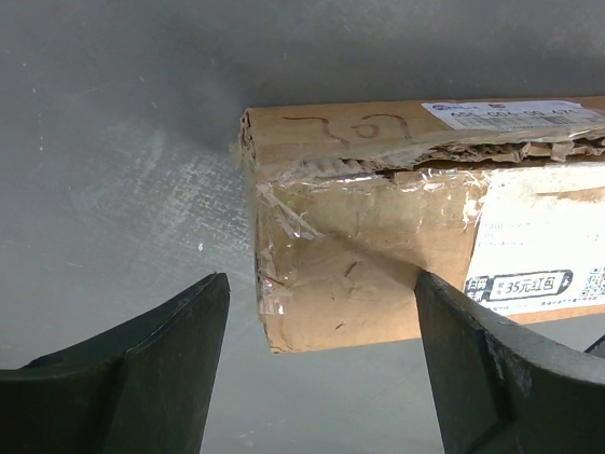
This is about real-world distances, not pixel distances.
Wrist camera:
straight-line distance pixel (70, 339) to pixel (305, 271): 165 millimetres
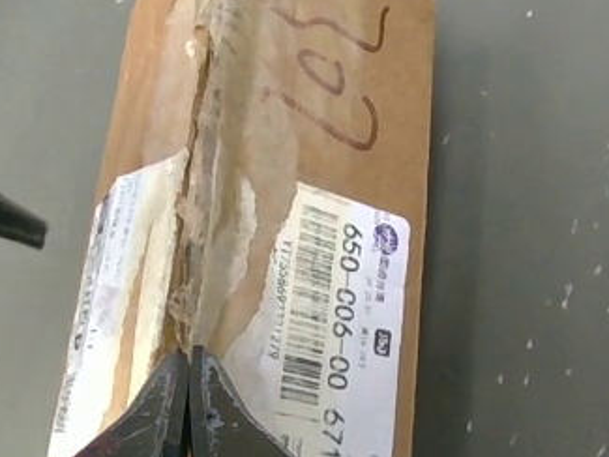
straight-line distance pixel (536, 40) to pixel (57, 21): 250 millimetres
